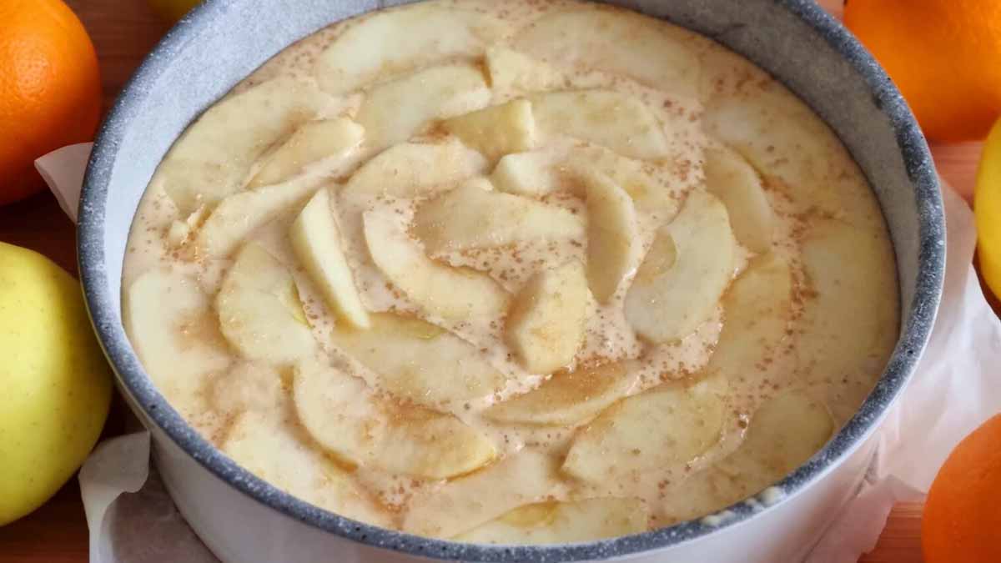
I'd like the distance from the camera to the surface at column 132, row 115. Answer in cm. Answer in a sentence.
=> From the viewpoint of this photo, the surface at column 132, row 115 is 51.5 cm away.
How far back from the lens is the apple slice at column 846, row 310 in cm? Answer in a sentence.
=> As far as I can tell, the apple slice at column 846, row 310 is 51.7 cm from the camera.
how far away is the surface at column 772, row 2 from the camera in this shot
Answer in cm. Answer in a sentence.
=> Relative to the camera, the surface at column 772, row 2 sits at a depth of 55.7 cm.
